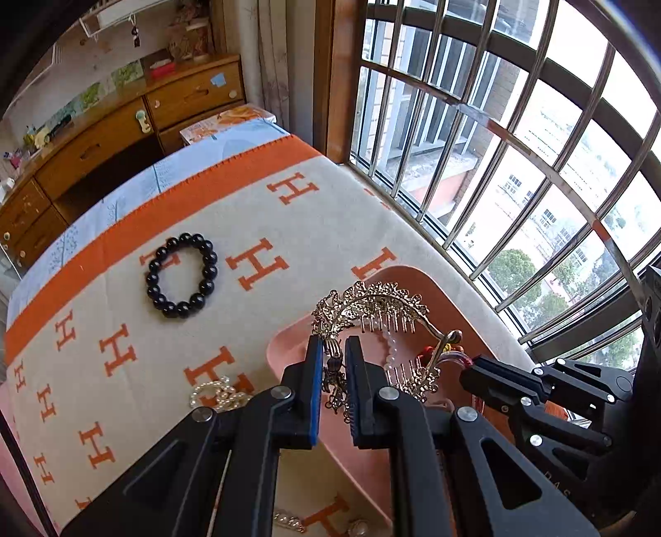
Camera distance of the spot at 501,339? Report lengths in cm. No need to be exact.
20

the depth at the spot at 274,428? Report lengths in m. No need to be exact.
0.06

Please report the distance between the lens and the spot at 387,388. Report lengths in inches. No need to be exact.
3

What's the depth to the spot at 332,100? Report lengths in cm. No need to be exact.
63

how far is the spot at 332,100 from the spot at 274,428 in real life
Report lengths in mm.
811

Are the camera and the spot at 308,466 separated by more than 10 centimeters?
Yes.

